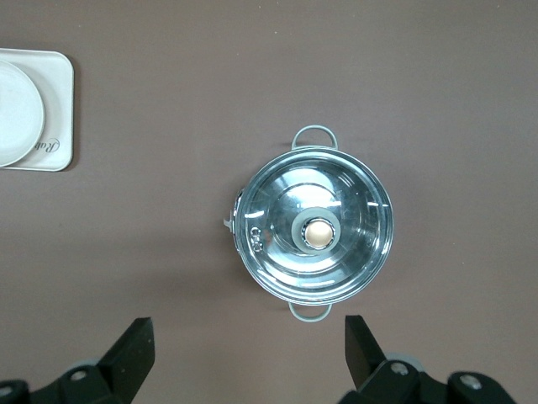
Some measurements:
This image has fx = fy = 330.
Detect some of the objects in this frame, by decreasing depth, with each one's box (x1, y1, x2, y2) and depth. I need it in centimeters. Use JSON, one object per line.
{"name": "white plate", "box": [0, 61, 45, 167], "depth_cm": 60.7}
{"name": "white scale", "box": [0, 48, 74, 172], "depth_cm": 60.6}
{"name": "white plate", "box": [0, 48, 74, 172], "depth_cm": 60.2}
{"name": "silver pot", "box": [224, 125, 393, 322], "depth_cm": 44.9}

